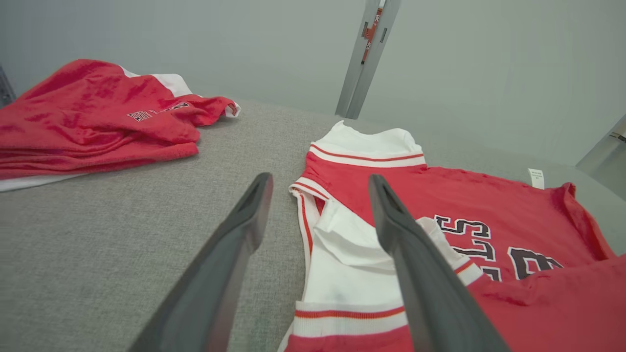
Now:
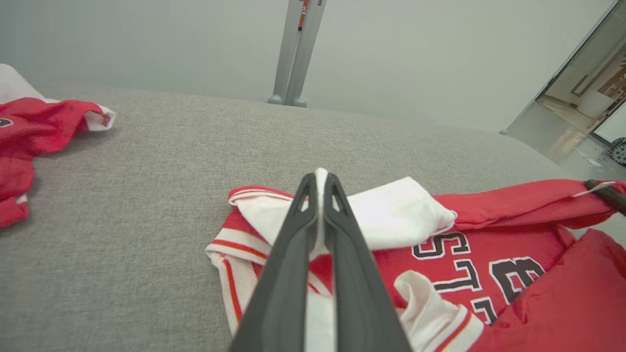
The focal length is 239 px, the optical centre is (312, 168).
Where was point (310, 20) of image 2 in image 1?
[372, 55]
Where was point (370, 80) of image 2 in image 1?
[424, 107]
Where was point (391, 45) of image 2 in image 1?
[446, 76]
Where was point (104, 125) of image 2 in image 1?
[233, 114]
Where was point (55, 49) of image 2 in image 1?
[183, 71]
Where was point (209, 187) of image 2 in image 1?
[294, 156]
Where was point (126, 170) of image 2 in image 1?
[246, 141]
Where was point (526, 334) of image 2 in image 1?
[526, 288]
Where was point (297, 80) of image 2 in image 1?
[356, 103]
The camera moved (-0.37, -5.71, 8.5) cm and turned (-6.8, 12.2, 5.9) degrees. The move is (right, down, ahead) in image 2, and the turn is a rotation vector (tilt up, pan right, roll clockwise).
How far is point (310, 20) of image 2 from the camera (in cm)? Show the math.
Match in image 1: (372, 55)
Lens distortion: small
Corrected for the turn = (372, 55) rotated by (6.8, -12.2, -5.9) degrees = (308, 18)
Disparity in x = 308 - 310 = -2 px, too small to triangulate
Depth by eye ≈ 53.7 cm
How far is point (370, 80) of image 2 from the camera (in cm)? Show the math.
Match in image 1: (424, 107)
Lens distortion: small
Corrected for the turn = (424, 107) rotated by (6.8, -12.2, -5.9) degrees = (362, 73)
Disparity in x = 362 - 370 = -8 px, too small to triangulate
Depth by eye ≈ 68.0 cm
